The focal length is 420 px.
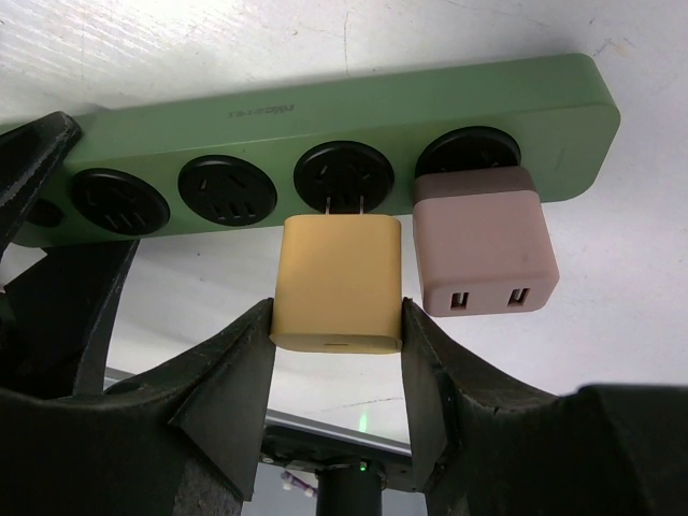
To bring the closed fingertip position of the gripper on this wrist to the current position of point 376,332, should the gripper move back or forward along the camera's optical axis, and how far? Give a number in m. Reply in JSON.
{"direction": "back", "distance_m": 0.021}

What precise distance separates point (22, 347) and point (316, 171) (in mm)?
139

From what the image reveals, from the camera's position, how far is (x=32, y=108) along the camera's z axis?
0.17 meters

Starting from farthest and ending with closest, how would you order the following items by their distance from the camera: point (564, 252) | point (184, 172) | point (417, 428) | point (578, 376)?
point (578, 376) > point (564, 252) > point (184, 172) > point (417, 428)

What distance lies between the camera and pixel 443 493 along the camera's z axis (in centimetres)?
7.8

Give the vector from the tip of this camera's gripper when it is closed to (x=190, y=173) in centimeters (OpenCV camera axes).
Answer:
(-5.3, -4.8, 0.2)

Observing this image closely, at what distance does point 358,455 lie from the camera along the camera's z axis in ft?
1.31

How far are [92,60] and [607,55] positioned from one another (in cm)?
19.1

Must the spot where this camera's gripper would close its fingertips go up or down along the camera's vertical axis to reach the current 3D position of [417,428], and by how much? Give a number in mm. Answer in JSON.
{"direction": "down", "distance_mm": 23}

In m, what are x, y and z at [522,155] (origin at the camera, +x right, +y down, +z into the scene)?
(0.060, -0.035, 0.147)

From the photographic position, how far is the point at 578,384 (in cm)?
31.8

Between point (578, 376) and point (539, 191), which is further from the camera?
point (578, 376)

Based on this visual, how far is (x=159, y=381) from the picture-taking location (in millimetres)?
78

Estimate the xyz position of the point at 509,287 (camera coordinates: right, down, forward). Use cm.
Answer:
(4.7, 1.0, 12.7)

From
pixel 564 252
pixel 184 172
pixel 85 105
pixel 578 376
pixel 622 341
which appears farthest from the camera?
pixel 578 376

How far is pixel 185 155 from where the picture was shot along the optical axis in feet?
0.49

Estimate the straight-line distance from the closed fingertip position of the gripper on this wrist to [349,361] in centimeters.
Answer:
16.5

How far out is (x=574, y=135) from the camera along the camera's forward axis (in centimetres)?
14.1

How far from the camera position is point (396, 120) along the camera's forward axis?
14.0 cm

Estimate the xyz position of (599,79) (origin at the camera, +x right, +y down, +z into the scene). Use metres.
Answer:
(0.082, -0.059, 0.139)

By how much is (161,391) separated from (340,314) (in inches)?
2.63

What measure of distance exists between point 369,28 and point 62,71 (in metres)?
0.12

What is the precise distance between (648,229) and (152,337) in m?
0.30

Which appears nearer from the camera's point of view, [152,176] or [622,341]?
[152,176]

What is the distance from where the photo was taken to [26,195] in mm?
140

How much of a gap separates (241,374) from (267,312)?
3.3cm

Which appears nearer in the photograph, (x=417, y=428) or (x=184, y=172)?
(x=417, y=428)
